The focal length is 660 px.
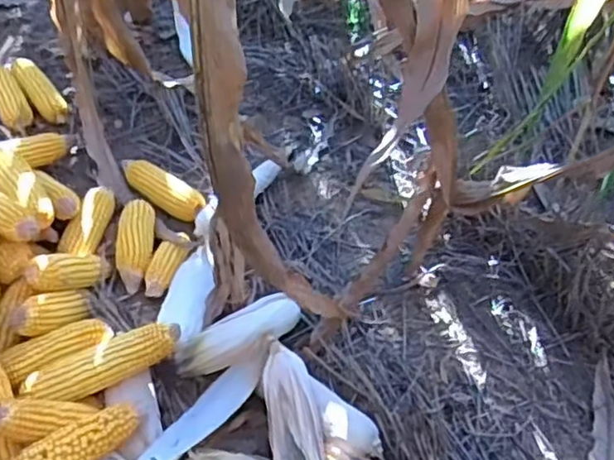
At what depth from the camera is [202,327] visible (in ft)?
3.04

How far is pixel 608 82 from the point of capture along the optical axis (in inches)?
49.25

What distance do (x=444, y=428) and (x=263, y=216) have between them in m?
0.43

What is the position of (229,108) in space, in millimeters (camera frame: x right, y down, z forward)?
(-70, -110, 602)

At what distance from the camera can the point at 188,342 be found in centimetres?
89.0

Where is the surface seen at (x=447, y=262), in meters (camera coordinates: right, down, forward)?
(0.229, 0.054, 1.066)

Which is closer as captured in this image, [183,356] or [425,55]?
[425,55]

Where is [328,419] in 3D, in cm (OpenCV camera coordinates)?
(2.8, 24.6, 84.9)

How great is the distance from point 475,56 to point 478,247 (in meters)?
0.54

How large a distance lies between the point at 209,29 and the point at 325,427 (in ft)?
1.73

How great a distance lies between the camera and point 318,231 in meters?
1.09

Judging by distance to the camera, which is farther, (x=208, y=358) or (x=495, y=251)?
(x=495, y=251)

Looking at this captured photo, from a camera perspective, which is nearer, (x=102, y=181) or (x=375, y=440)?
(x=375, y=440)

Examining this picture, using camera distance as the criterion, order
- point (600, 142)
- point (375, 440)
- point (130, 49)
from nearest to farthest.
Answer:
point (375, 440), point (130, 49), point (600, 142)

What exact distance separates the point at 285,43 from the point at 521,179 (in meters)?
0.77

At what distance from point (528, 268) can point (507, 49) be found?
19.80 inches

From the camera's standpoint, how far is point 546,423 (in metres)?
0.90

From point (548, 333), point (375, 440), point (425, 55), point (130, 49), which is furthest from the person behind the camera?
point (130, 49)

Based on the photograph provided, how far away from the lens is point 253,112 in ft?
4.32

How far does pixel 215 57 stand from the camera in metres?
0.56

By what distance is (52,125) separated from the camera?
1.27 metres

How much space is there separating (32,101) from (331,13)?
2.269ft

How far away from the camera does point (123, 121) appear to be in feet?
4.29
